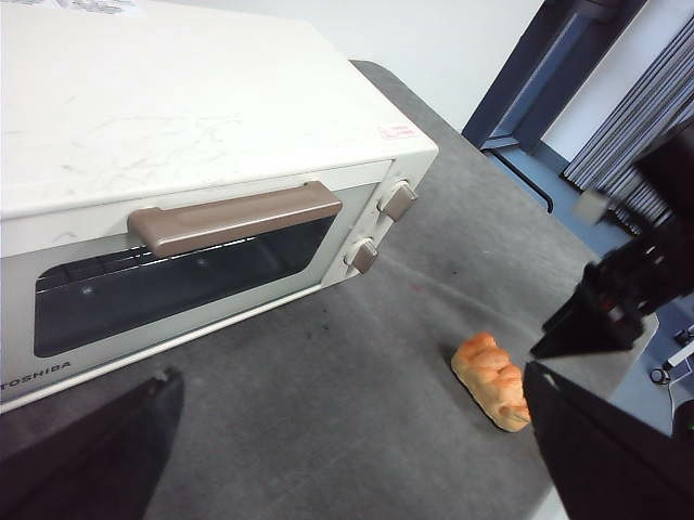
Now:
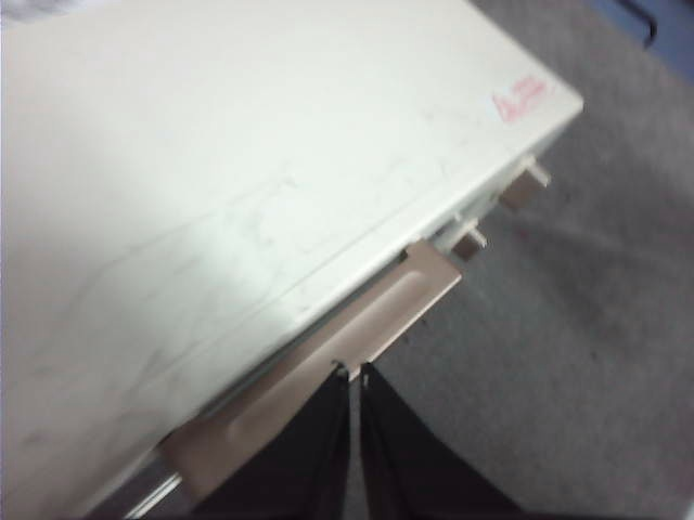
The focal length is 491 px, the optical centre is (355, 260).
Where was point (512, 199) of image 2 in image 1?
[393, 208]
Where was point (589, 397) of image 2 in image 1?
[455, 406]
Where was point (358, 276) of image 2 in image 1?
[272, 172]
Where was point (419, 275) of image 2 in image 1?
[311, 193]
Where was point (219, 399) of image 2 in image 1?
[172, 198]
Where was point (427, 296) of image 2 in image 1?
[316, 202]
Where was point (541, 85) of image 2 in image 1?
[411, 131]
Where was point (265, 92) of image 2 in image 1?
[233, 83]
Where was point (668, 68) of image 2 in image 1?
[542, 210]
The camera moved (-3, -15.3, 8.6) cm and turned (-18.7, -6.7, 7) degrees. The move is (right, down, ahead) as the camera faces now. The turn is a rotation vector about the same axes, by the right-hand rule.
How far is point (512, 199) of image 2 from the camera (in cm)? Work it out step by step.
Match in image 1: (393, 208)
Lens distortion: small
With the camera's turn undone = (393, 208) rotated by (18.7, 6.7, -7) degrees = (441, 23)
Disparity in y = 23 - 199 = -176 px
Pixels from centre = 23 - 260 = -237 px
Depth = (focal length * move down - pixels from centre * move ahead) / disparity = (491 * (-15.3) - (-237) * 8.6) / (-176) = (-7512.3 - (-2038.2)) / (-176) = -5474.1 / (-176) = 31.1 cm
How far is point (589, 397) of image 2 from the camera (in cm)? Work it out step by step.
Match in image 1: (455, 406)
Lens distortion: small
With the camera's turn undone = (455, 406) rotated by (18.7, 6.7, -7) degrees = (519, 227)
Disparity in y = 227 - 397 = -170 px
Pixels from centre = 227 - 260 = -33 px
Depth = (focal length * move down - pixels from centre * move ahead) / disparity = (491 * (-15.3) - (-33) * 8.6) / (-170) = (-7512.3 - (-283.8)) / (-170) = -7228.5 / (-170) = 42.5 cm
